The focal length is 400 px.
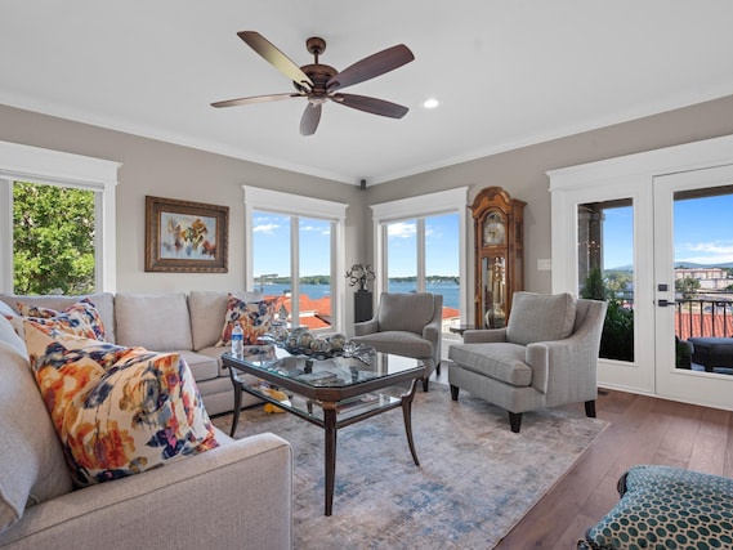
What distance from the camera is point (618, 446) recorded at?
8.24 feet

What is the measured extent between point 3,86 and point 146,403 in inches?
141

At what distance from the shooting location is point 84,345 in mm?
1045

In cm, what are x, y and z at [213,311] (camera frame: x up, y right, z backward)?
(-32, -137, -355)

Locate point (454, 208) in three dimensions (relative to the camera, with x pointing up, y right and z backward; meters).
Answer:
(0.83, 1.08, -4.95)

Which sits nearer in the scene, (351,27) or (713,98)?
(351,27)

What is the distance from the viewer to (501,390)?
2817 mm

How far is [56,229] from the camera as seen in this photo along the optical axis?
11.8 ft

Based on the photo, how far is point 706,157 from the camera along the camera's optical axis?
127 inches

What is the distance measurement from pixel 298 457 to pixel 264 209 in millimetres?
3298

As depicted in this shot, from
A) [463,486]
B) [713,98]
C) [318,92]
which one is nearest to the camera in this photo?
[463,486]

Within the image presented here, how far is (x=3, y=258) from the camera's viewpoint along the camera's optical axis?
327 centimetres

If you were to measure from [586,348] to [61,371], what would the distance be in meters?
3.11

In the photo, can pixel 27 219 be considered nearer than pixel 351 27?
No

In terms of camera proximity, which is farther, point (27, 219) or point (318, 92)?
point (27, 219)

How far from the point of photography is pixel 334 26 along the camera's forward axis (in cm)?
235

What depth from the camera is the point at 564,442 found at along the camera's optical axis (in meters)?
2.55

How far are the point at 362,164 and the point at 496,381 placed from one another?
3.32 meters

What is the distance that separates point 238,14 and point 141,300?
227 cm

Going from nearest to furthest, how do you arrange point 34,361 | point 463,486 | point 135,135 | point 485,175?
point 34,361 → point 463,486 → point 135,135 → point 485,175

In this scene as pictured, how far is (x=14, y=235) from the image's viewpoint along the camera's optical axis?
3351mm

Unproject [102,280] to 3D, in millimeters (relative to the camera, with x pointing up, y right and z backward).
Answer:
(-47, -2442, -3672)

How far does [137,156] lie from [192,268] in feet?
3.94
